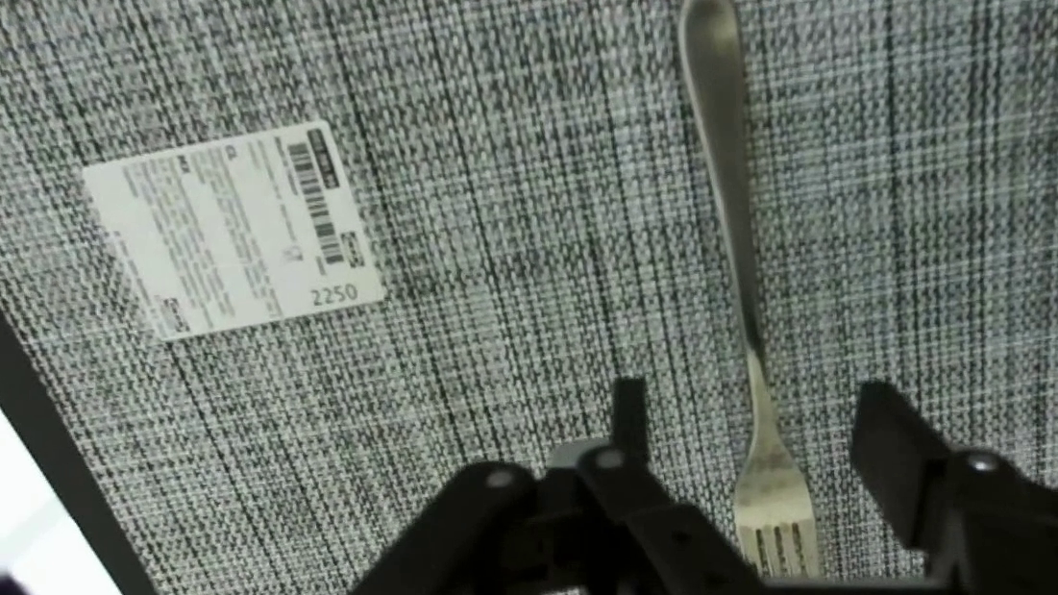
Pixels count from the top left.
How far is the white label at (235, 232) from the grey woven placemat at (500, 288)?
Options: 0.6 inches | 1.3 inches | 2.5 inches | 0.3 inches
2.5 inches
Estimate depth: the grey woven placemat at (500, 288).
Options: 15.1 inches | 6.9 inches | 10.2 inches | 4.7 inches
6.9 inches
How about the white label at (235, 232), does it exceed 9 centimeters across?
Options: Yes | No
No
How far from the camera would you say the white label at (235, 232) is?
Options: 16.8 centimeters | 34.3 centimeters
16.8 centimeters
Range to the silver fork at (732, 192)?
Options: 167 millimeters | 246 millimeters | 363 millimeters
167 millimeters
